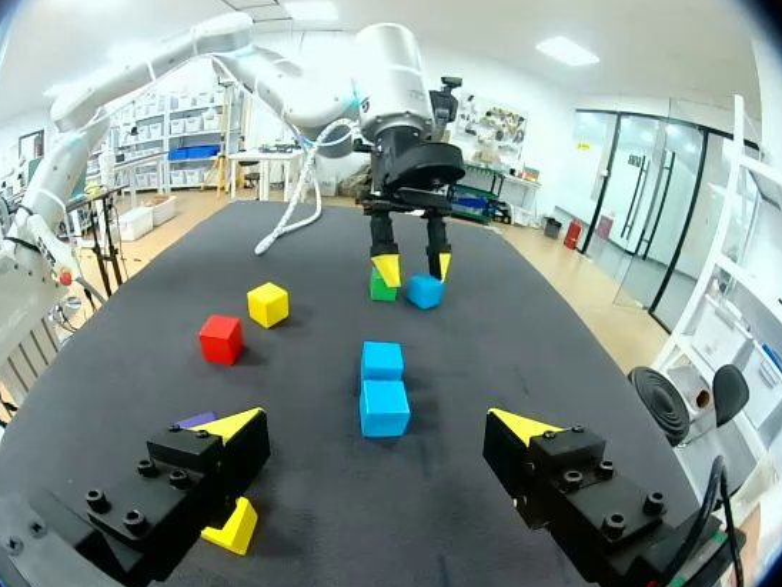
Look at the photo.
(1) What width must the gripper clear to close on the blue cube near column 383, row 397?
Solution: About 32 millimeters
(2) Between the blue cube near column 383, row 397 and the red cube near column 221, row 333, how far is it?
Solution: About 142 millimeters
